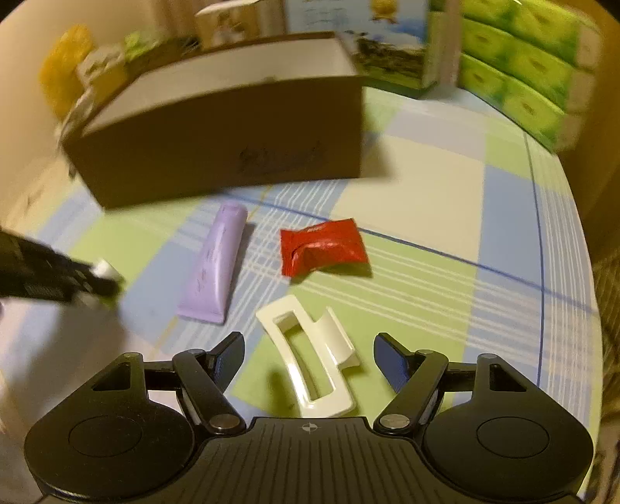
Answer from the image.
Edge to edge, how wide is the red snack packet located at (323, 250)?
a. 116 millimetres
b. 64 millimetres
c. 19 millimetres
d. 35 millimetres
d
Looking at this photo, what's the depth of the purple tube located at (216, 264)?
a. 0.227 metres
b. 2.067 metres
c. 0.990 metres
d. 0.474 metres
a
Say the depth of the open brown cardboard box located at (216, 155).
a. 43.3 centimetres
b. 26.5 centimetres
b
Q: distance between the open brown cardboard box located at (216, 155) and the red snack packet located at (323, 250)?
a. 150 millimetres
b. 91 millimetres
a
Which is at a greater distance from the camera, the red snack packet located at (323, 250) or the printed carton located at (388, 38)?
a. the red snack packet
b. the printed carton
b
